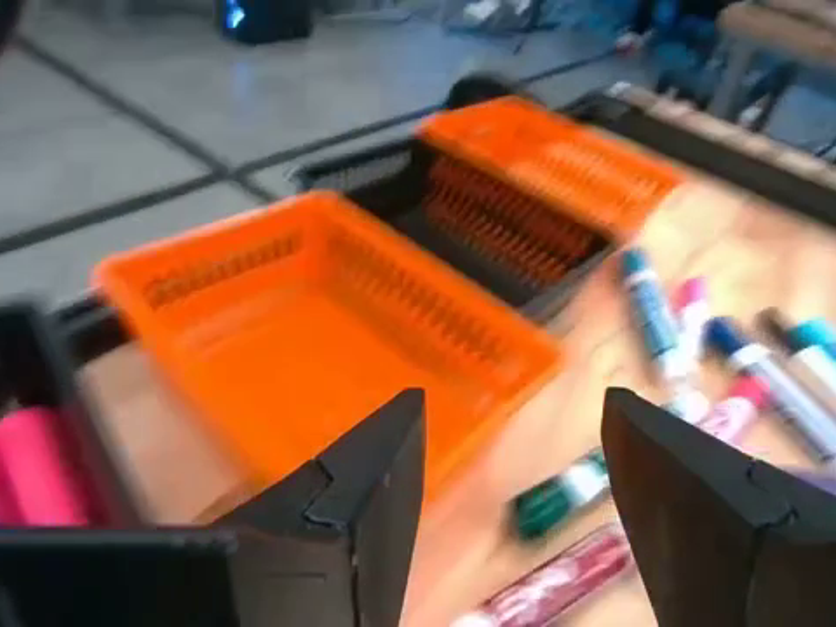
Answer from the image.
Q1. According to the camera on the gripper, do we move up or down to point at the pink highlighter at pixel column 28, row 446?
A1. Down.

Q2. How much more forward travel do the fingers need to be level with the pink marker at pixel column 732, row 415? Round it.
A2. 14 cm.

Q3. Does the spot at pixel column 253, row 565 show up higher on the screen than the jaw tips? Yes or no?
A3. No.

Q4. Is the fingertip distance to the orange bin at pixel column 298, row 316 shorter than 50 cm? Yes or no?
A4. Yes.

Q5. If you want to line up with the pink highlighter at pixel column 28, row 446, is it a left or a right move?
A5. Left.

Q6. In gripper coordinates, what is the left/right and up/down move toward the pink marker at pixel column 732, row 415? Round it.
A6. Right by 12 cm and down by 8 cm.

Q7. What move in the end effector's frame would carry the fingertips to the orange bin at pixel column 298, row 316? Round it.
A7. Left by 10 cm, down by 4 cm and forward by 17 cm.

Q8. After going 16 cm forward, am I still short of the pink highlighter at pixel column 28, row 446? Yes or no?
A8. No.

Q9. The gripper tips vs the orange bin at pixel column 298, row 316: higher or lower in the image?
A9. Lower.

